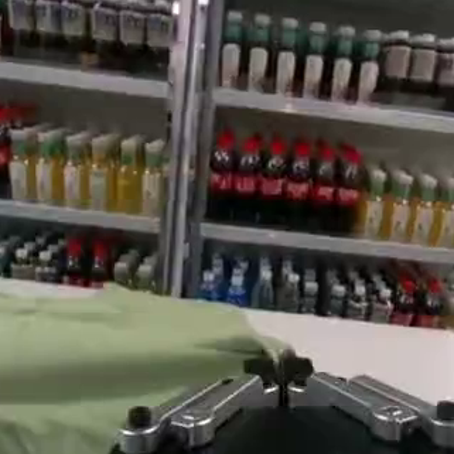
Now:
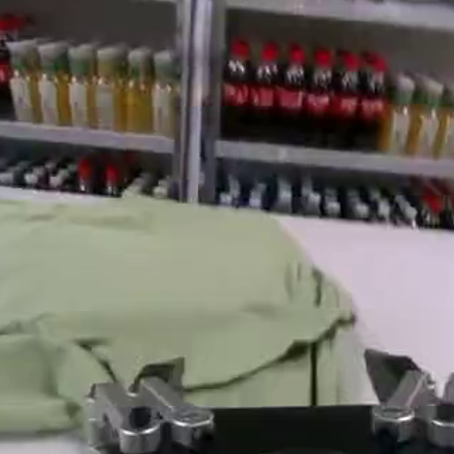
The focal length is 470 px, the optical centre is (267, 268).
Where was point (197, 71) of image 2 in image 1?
[185, 159]
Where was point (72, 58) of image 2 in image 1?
[69, 145]
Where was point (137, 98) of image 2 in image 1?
[128, 181]
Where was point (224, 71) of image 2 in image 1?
[210, 160]
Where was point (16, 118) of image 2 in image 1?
[11, 197]
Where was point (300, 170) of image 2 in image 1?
[281, 250]
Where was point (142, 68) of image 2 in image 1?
[133, 155]
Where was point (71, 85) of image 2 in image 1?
[66, 169]
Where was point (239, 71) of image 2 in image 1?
[224, 160]
